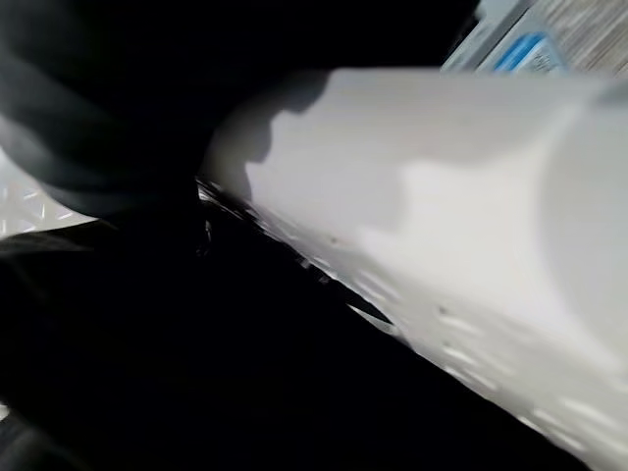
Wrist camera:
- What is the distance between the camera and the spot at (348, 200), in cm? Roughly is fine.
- Depth: 5 centimetres.
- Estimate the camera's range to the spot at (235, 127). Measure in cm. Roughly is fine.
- Somewhere near 6 centimetres.
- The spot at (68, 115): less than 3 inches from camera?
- Yes.
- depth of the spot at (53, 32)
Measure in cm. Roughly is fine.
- Its depth is about 4 centimetres.
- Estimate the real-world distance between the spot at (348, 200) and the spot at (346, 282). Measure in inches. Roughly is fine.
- My estimate is 1 inch.
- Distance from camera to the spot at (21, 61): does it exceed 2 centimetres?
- Yes.
